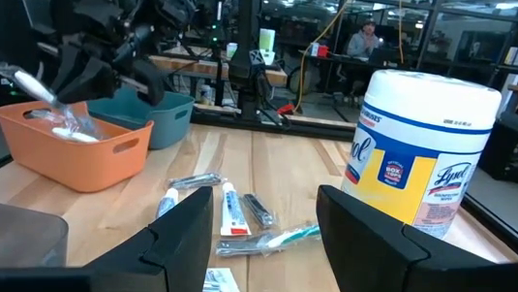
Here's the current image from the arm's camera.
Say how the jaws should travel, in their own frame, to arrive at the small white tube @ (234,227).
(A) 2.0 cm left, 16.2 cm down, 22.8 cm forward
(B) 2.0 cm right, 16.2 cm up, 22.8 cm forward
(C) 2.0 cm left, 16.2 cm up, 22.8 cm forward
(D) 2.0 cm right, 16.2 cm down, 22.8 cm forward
(A)

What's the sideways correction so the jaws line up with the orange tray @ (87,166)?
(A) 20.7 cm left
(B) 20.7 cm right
(A)

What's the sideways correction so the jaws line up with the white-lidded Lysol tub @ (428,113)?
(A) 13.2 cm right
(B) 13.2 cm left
(A)

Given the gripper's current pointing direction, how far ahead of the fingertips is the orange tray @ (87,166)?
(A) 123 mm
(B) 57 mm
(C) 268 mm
(C)

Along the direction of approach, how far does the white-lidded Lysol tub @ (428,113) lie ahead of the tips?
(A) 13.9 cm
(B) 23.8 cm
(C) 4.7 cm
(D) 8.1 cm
(A)

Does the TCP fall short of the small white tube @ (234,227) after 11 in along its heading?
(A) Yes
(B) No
(B)

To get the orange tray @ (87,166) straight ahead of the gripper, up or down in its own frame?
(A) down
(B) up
(A)

